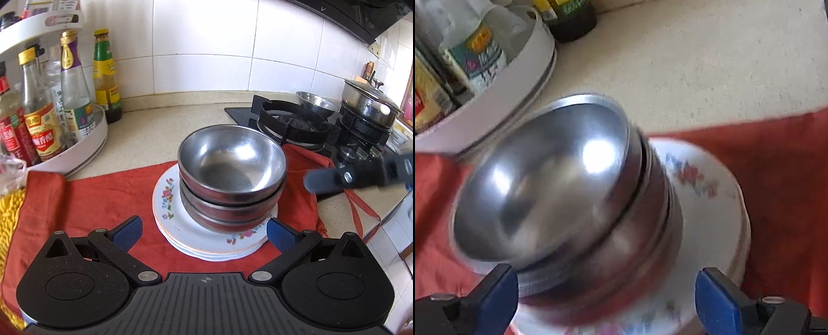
camera-to-spot at <529, 50> distance:
52.2 centimeters
dist the spot at <432, 219> to the spot at <639, 88>:
25.6 centimeters
measured depth of the spot at <432, 219>:
45.1 centimeters
depth at the spot at <596, 140>:
24.2 centimeters
d(the spot at <714, 66>, the spot at <444, 34>):
28.1 centimeters
the spot at <444, 34> observed depth:
44.7 centimeters
measured depth of the spot at <639, 88>:
46.3 centimeters
